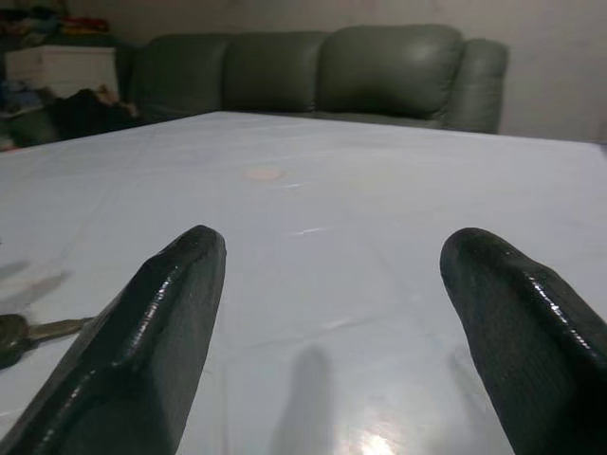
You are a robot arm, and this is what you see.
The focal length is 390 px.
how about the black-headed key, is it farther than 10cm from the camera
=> Yep
